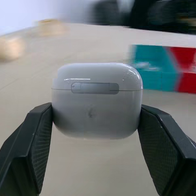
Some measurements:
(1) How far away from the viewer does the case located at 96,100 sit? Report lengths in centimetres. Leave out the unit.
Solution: 8.9
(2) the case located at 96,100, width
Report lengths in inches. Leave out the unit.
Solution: 2.0
